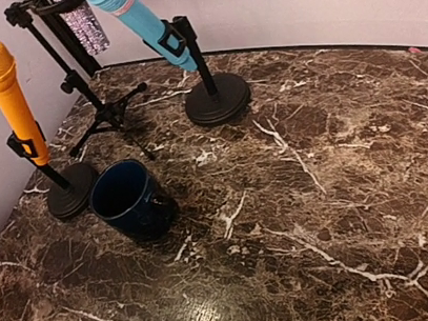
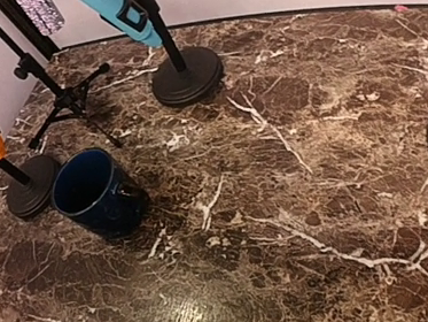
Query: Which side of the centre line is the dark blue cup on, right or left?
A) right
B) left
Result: B
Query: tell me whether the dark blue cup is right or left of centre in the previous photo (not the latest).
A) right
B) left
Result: B
